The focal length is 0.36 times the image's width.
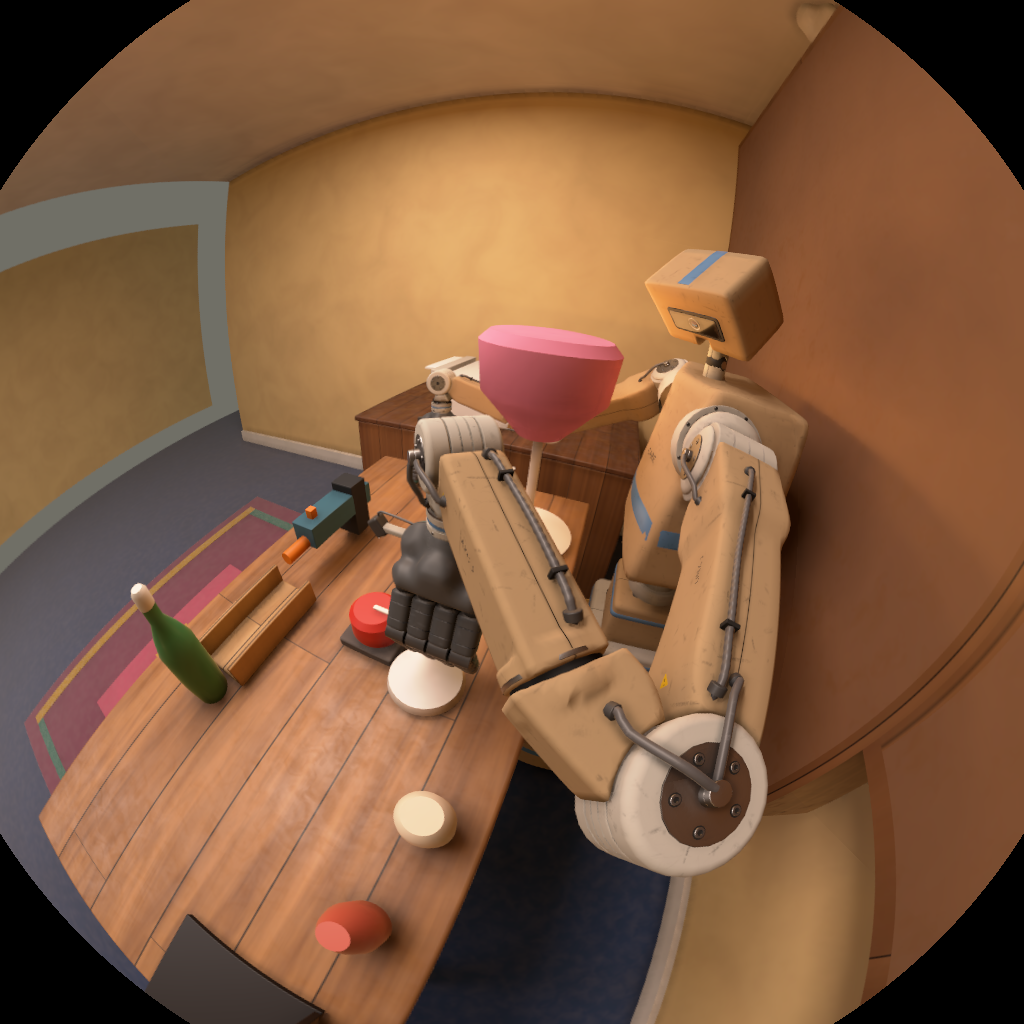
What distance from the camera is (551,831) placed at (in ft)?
2.747

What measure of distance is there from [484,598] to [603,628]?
0.661 meters

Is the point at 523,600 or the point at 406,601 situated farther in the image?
the point at 406,601

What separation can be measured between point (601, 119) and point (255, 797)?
258.9 centimetres

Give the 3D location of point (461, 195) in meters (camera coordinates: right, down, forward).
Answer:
(-0.271, -1.701, 1.426)

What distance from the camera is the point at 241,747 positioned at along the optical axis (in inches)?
14.59

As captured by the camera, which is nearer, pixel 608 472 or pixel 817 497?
pixel 817 497

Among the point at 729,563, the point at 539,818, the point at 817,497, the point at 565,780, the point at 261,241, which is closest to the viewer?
the point at 565,780

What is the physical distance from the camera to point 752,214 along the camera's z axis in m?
0.829

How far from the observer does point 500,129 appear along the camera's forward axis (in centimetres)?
115.2

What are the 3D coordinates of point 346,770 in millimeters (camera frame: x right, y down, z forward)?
(-238, 372, 394)

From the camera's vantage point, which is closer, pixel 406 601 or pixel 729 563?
pixel 729 563

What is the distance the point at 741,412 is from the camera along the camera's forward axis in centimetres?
41.5

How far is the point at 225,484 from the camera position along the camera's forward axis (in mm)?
2221

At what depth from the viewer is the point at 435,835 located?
27.9 centimetres

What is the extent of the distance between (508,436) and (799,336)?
1.060m

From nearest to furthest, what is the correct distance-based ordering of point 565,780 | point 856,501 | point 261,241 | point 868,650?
point 565,780, point 868,650, point 856,501, point 261,241

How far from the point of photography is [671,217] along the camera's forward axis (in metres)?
1.229

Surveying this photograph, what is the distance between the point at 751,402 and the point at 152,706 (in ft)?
3.602

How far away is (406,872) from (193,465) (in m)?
3.601

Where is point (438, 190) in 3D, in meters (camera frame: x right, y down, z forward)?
(-0.405, -1.773, 1.429)

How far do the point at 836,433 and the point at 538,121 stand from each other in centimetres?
201.0

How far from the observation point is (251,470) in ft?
7.939
